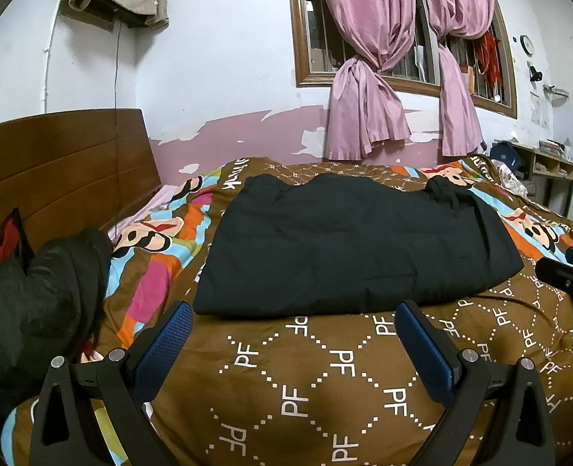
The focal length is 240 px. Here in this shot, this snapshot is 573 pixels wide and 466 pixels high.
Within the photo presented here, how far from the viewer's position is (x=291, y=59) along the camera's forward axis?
1.04 meters

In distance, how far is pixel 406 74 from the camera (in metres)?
1.11

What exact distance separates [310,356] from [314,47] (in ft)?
4.78

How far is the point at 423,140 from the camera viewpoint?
1228 millimetres

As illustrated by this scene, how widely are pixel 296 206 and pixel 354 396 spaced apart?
263 mm

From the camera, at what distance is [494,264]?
0.895 feet

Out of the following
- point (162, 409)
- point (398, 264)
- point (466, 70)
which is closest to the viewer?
point (162, 409)

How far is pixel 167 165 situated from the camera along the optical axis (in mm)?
1262

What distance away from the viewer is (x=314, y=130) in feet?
4.00

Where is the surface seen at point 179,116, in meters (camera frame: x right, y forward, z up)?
(-0.601, 1.143, 0.651)

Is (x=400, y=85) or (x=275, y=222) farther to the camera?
(x=400, y=85)

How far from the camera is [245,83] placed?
1095 millimetres

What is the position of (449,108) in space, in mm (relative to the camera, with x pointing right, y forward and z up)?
(982, 1072, 757)

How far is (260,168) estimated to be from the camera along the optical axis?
3.136ft

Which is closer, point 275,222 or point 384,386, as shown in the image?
point 384,386

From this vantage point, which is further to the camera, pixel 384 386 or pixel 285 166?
pixel 285 166

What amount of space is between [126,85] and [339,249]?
139.5 centimetres

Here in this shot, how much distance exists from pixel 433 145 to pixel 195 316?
154.9cm

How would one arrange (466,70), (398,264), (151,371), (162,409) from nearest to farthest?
(151,371) < (162,409) < (398,264) < (466,70)

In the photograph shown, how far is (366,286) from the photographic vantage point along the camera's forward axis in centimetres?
26.0

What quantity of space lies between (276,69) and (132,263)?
114.5 cm

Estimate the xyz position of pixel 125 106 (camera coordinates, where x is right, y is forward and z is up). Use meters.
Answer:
(-0.860, 0.948, 0.671)

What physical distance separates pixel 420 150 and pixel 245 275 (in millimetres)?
1420
